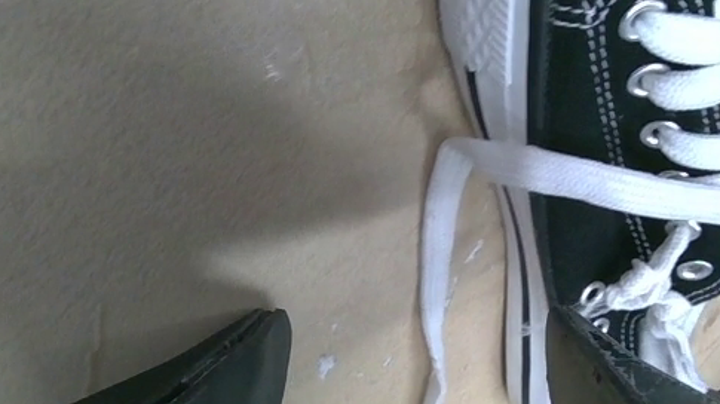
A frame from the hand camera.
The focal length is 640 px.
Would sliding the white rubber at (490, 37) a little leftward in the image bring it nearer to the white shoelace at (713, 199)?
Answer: No
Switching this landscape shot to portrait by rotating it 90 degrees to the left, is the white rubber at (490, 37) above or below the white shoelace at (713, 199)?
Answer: Below
